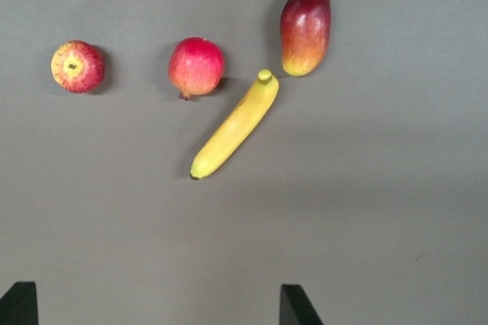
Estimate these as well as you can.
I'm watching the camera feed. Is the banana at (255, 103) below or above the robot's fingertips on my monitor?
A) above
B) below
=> A)
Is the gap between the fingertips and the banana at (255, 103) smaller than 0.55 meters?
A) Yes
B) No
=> A)
